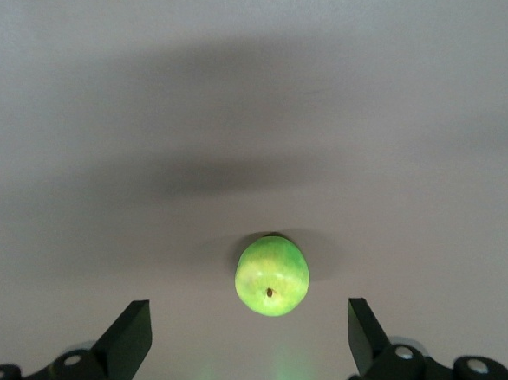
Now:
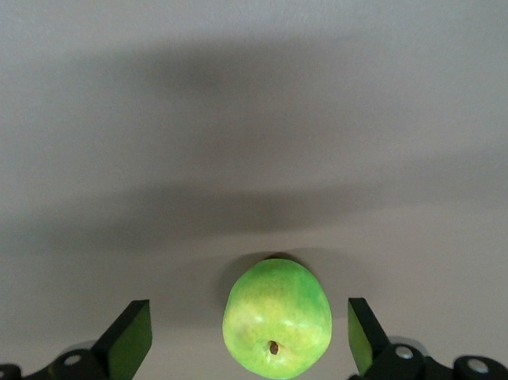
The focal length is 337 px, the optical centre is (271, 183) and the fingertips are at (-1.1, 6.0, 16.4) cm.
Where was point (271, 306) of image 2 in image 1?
[268, 264]
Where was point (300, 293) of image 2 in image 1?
[287, 256]
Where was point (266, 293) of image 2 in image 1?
[264, 256]
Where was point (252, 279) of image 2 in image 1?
[255, 248]
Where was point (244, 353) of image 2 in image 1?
[250, 296]
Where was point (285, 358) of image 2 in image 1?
[277, 300]
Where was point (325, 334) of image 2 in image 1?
[303, 283]
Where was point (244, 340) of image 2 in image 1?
[249, 287]
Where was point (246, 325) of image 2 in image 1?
[251, 277]
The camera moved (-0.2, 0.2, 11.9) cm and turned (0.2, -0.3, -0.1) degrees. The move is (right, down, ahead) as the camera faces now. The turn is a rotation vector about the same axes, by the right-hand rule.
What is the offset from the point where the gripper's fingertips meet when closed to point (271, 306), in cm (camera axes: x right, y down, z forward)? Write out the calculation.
Match in image 1: (268, 264)
Lens distortion: small
With the camera's turn undone = (268, 264) rotated by (-0.2, 0.3, 0.1) degrees = (270, 265)
Disparity in y = 265 - 306 = -41 px
Pixels from centre = 265 - 183 = 82 px
Depth = (focal length * move down - pixels from centre * move ahead) / disparity = (337 * 0.2 - 82 * 11.9) / (-41) = (67.4 - 975.8) / (-41) = -908.4 / (-41) = 22.2 cm
Right of the camera = (x - centre x) * depth / focal length = (271 - 271) * 22.2 / 337 = 0.0 cm
Down from the camera = (y - centre y) * depth / focal length = (306 - 183) * 22.2 / 337 = 8.1 cm
Offset = (right, down, depth) - fingertips = (0.0, 8.1, 22.2) - (-1.1, 6.0, 16.4) = (1.1, 2.1, 5.8) cm
Between the fingers? no
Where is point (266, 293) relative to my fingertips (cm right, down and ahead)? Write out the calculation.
Match in image 1: (264, 256)
Lens distortion: small
With the camera's turn undone = (264, 256) rotated by (-0.2, 0.3, 0.1) degrees = (266, 257)
Disparity in y = 257 - 293 = -36 px
Pixels from centre = 257 - 183 = 74 px
Depth = (focal length * move down - pixels from centre * move ahead) / disparity = (337 * 0.2 - 74 * 11.9) / (-36) = (67.4 - 880.6) / (-36) = -813.2 / (-36) = 22.6 cm
Right of the camera = (x - centre x) * depth / focal length = (266 - 271) * 22.6 / 337 = -0.3 cm
Down from the camera = (y - centre y) * depth / focal length = (293 - 183) * 22.6 / 337 = 7.4 cm
Offset = (right, down, depth) - fingertips = (-0.3, 7.4, 22.6) - (-1.1, 6.0, 16.4) = (0.8, 1.4, 6.2) cm
Between the fingers? no
